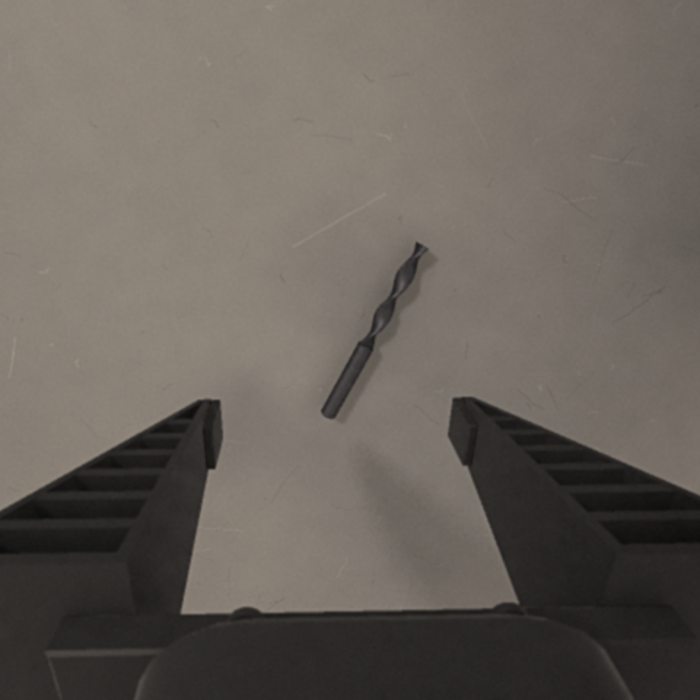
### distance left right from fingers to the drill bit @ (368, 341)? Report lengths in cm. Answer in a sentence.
In the left-right direction, the drill bit @ (368, 341) is displaced from the claw by 1.5 cm to the right.

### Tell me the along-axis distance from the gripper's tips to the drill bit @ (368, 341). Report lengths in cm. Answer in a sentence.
In the pointing direction, the distance still to close between the jaws and the drill bit @ (368, 341) is 4.9 cm.

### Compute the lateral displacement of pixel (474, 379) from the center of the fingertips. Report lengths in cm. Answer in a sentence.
The off-center distance of pixel (474, 379) from the gripper centerline is 5.8 cm to the right.

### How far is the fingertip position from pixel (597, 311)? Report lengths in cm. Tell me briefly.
Distance from the fingertips to pixel (597, 311): 11.4 cm.

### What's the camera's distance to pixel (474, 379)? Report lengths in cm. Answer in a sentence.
The distance between the camera and pixel (474, 379) comes out to 19.3 cm.

